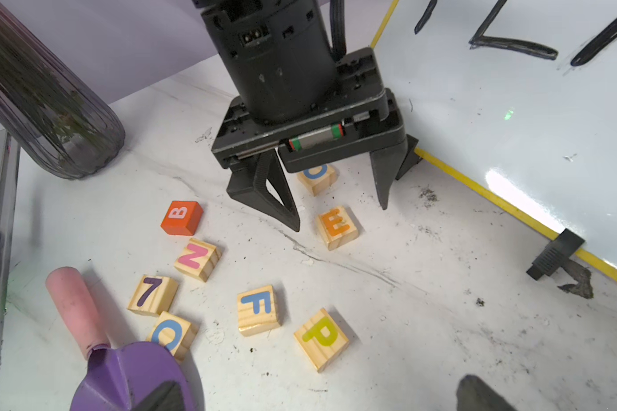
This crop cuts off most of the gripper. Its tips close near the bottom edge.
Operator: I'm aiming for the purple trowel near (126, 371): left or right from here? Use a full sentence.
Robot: Relative to the gripper, the purple trowel near (126, 371) is on the left.
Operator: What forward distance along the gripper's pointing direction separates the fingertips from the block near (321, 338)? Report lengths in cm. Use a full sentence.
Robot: Along the gripper's pointing direction, the block near (321, 338) lies ahead of the fingertips by 9.5 cm.
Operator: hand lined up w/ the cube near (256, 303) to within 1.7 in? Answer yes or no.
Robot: No
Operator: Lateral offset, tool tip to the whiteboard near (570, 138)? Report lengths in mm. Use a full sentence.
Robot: Measured sideways from the fingers, the position of the whiteboard near (570, 138) is 179 mm to the right.
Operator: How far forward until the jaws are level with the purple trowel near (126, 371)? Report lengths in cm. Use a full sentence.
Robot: The forward offset of the purple trowel near (126, 371) from the gripper's fingertips along the tool axis is 8.2 cm.
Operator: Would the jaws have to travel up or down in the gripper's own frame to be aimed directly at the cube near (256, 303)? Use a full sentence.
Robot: To aim directly at the cube near (256, 303), the end effector must shift, in its own frame, down.
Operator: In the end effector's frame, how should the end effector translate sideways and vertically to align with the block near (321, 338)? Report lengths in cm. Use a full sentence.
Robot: The alignment correction needed for the block near (321, 338) in the gripper's own frame is 0.4 cm to the right and 7.6 cm down.
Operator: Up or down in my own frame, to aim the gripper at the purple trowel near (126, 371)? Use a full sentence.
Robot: To aim directly at the purple trowel near (126, 371), the end effector must shift, in its own frame, down.
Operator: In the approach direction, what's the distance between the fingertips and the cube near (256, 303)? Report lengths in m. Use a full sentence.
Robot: In the gripper's forward direction, the gap from the tips to the cube near (256, 303) measures 0.123 m.
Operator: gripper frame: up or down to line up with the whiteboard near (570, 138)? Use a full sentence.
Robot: In the end effector's frame, pointing straight at the whiteboard near (570, 138) requires the gripper to move up.
